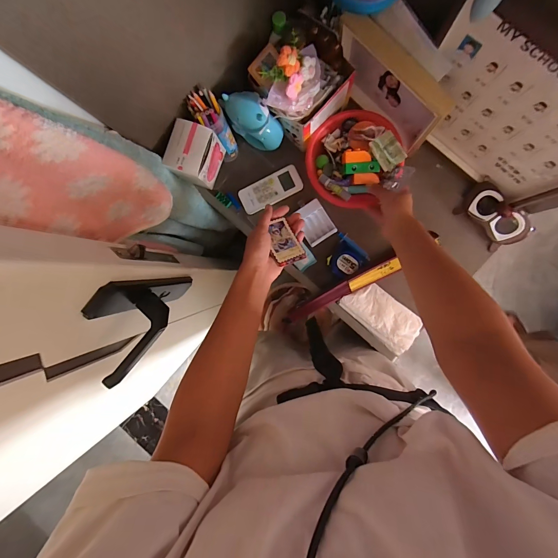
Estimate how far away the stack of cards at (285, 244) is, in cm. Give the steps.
Edges: (273, 219), (293, 263)
Real size ≈ 7.9 cm
Size in pixels = √((293 − 273)² + (263 − 219)²) = 48 px
Focal length ≈ 300 px
Depth = focal length × real size / size in pixels = 300 × 7.9 / 48 = 49.4 cm
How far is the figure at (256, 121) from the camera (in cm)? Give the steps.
Edges: (231, 93), (275, 150)
Real size ≈ 13.2 cm
Size in pixels = √((275 − 231)² + (150 − 93)²) = 72 px
Depth = focal length × real size / size in pixels = 300 × 13.2 / 72 = 55.0 cm
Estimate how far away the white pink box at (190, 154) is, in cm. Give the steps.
Edges: (168, 142), (222, 162)
Real size ≈ 10.0 cm
Size in pixels = √((222 − 168)² + (162 − 142)²) = 58 px
Depth = focal length × real size / size in pixels = 300 × 10.0 / 58 = 51.7 cm
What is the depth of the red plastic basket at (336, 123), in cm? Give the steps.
Edges: (352, 109), (352, 208)
Real size ≈ 18.5 cm
Size in pixels = 208 − 109 = 99 px
Depth = focal length × real size / size in pixels = 300 × 18.5 / 99 = 56.1 cm
